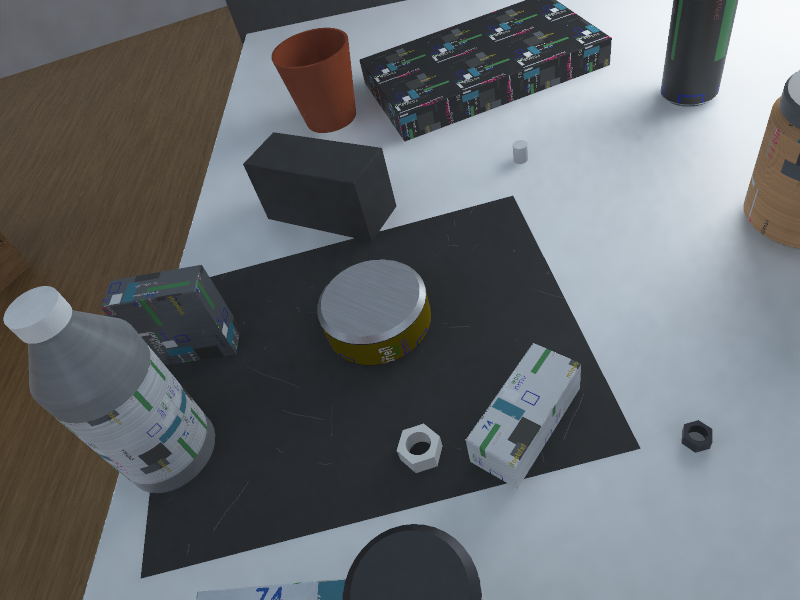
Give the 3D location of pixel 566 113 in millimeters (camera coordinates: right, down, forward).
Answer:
(172, -192, 631)

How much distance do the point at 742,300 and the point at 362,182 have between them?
306 millimetres

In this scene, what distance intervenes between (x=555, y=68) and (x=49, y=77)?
132.32 inches

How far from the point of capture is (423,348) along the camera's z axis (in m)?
0.467

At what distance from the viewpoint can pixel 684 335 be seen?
0.432m

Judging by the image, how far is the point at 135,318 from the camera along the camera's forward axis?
18.10 inches

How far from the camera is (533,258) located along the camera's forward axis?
50.7 centimetres

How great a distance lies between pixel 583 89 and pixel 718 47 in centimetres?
13.6

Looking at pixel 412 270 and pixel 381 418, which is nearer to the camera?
pixel 381 418

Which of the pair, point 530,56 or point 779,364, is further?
point 530,56

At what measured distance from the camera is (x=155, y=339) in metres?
0.479

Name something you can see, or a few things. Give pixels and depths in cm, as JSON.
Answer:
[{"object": "cup", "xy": [319, 81], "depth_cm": 63.6}, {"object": "box", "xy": [322, 184], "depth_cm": 52.7}]

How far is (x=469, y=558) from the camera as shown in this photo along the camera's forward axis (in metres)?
0.234

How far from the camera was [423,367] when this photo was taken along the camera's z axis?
45.6cm

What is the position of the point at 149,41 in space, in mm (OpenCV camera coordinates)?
(-1334, -1377, 3260)

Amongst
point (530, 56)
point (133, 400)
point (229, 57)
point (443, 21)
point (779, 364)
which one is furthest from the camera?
point (229, 57)

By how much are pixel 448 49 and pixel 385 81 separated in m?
0.086

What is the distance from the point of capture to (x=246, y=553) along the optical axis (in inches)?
15.29
